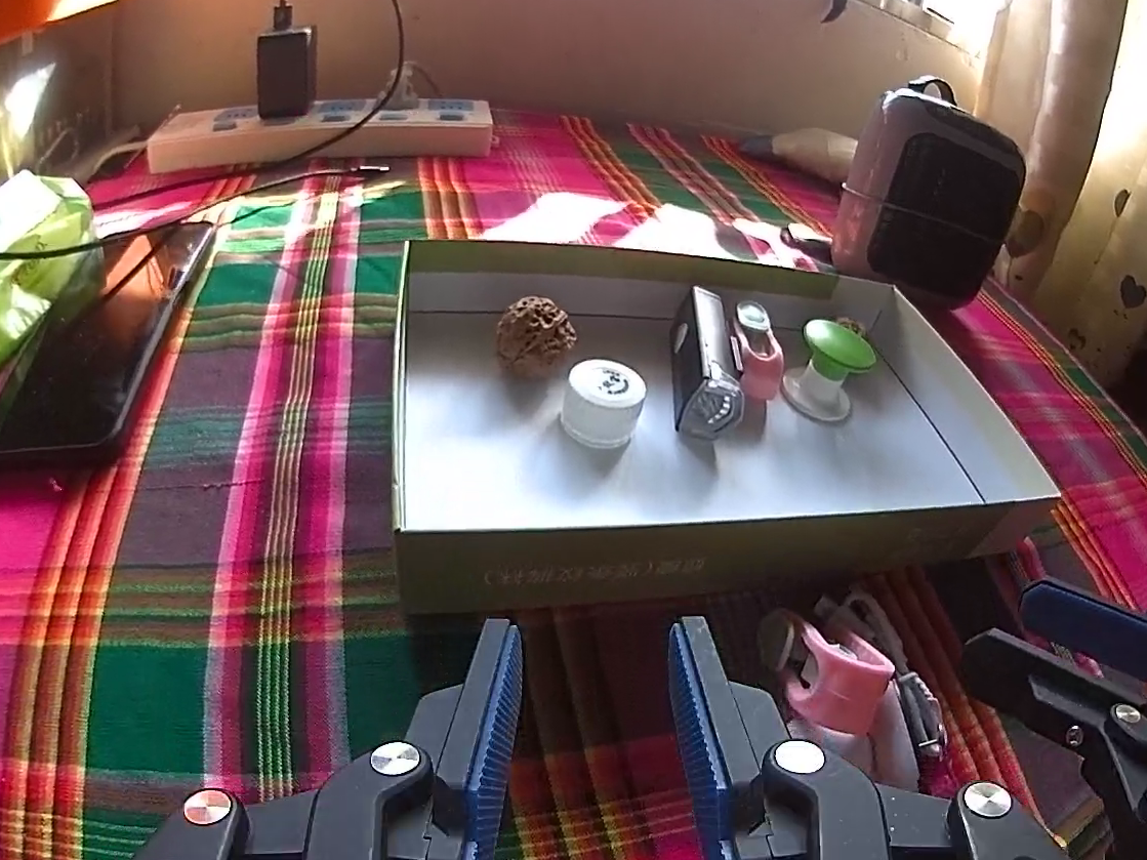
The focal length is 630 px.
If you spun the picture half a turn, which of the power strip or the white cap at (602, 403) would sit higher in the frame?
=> the white cap
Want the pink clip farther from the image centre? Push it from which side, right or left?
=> left
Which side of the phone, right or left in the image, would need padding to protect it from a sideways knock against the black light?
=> right
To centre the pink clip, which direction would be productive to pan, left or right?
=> right
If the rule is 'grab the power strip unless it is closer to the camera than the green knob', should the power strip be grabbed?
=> yes
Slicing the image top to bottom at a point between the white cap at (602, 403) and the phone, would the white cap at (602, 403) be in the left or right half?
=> right
